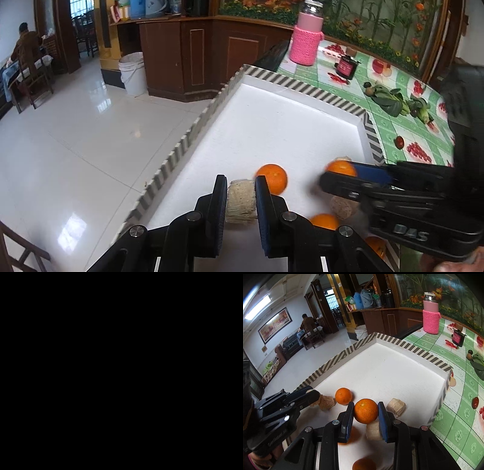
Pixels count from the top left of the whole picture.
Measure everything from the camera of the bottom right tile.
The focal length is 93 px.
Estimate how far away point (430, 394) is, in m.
0.139
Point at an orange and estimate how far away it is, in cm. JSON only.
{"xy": [366, 410], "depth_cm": 10.1}
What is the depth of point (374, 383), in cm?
18.2
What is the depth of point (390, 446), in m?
0.106
